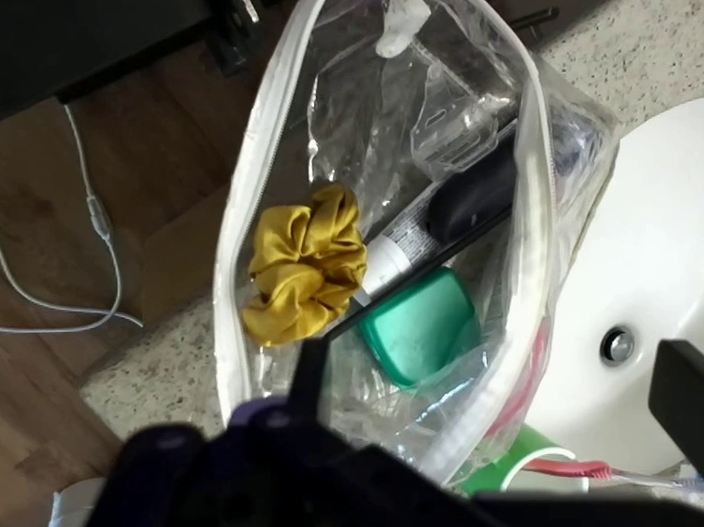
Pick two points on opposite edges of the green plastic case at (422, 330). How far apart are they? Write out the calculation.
Physical size ≈ 8.0 cm
Edges: (375, 359), (471, 302)
Size in the image = √((471 − 375)² + (359 − 302)²) = 112 px
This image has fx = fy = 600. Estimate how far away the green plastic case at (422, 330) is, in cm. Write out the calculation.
Depth = focal length × physical size / size in the image = 600 × 8.0 / 112 = 42.9 cm
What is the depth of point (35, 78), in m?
0.37
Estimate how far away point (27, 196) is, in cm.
105.6
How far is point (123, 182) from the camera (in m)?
1.12
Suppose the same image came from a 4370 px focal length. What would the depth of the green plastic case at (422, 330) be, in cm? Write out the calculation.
Depth = focal length × physical size / size in the image = 4370 × 8.0 / 112 = 312.1 cm
